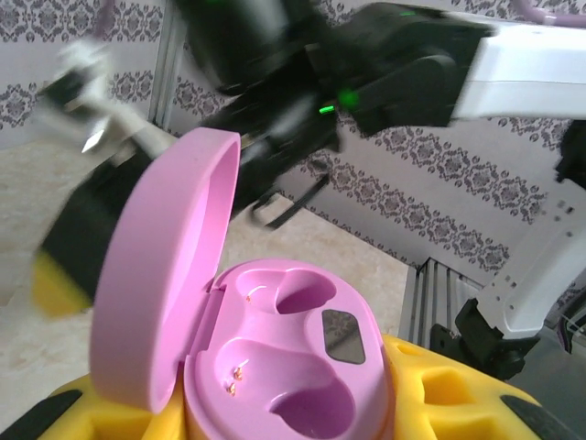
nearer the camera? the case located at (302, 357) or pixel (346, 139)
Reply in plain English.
The case located at (302, 357), I think.
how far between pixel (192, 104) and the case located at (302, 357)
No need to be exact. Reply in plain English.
It comes to 877 mm.
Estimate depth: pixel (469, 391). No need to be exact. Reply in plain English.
About 63 mm.
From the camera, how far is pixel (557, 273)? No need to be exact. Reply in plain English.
Its depth is about 366 mm.
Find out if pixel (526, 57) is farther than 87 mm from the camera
yes
